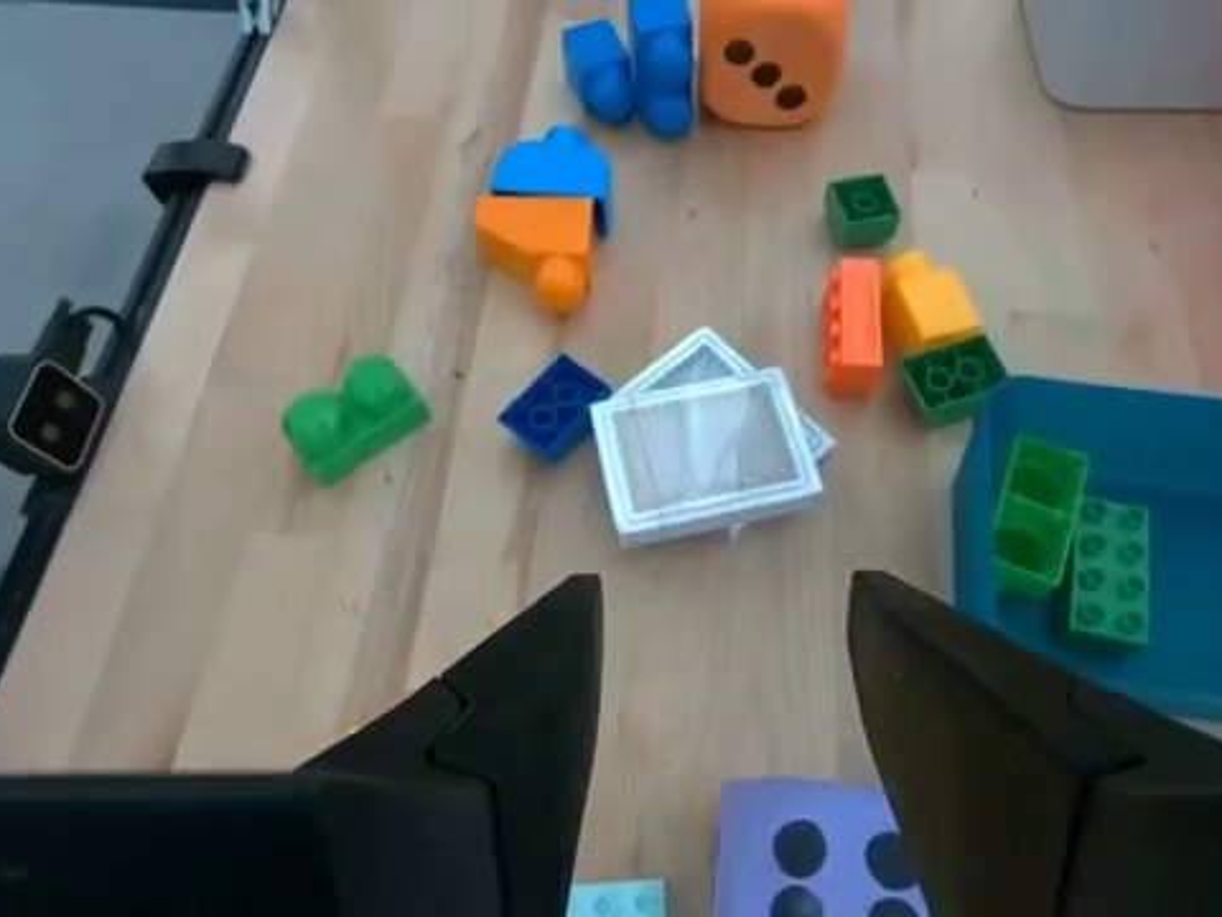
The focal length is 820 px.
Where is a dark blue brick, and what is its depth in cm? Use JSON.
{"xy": [556, 403], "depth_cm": 39.5}
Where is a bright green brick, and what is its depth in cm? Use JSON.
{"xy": [355, 416], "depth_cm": 39.1}
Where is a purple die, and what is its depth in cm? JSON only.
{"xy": [805, 849], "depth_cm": 25.5}
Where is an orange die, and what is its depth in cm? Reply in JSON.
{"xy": [772, 59], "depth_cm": 45.2}
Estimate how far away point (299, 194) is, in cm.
48.6
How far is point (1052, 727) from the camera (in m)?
0.063
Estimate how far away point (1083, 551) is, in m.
0.354
